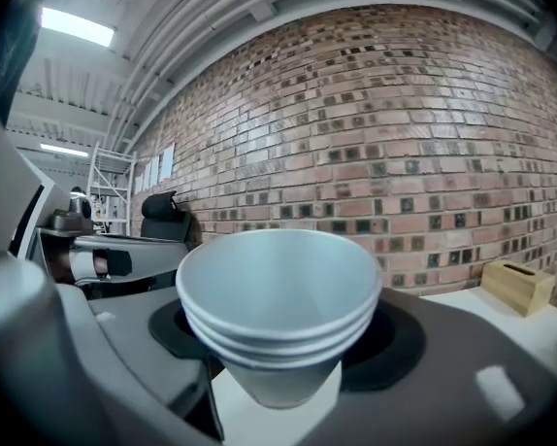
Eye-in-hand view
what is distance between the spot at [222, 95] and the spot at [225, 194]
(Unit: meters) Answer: 0.630 meters.
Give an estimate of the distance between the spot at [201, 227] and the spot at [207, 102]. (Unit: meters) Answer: 0.812 meters.
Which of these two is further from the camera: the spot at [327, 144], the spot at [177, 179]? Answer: The spot at [177, 179].
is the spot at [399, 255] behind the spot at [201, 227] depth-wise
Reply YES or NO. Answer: NO.
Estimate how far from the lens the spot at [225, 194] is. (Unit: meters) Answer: 0.641 meters.
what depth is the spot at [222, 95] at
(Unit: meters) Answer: 0.660 meters.
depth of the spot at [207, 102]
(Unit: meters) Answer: 0.727 meters.
